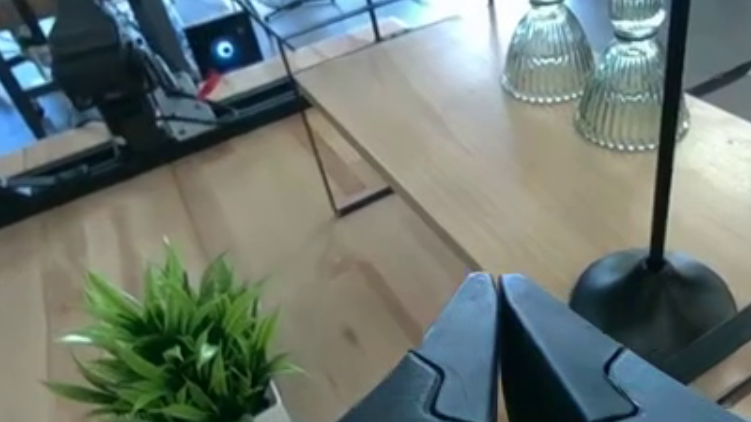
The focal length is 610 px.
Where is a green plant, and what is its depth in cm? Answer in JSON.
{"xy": [183, 368], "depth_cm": 30.1}
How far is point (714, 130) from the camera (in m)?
0.361
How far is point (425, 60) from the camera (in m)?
0.487
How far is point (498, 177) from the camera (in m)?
0.355
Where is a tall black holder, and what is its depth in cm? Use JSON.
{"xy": [650, 293], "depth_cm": 24.2}
